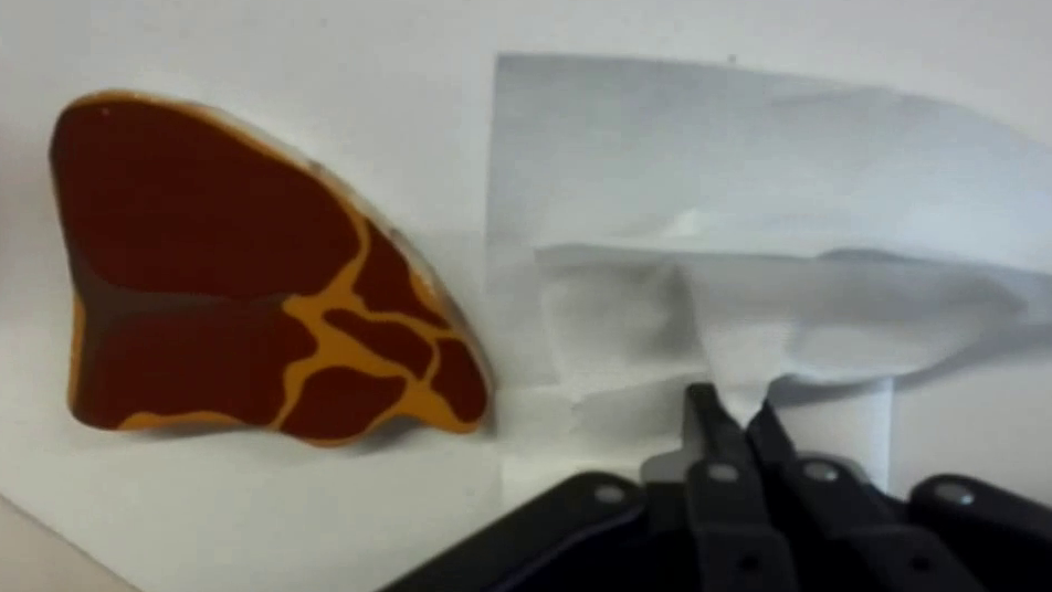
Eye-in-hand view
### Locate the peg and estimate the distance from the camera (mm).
I don't see any peg in this image.

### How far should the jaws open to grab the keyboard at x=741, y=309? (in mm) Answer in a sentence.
I don't see the keyboard anywhere in the frame.

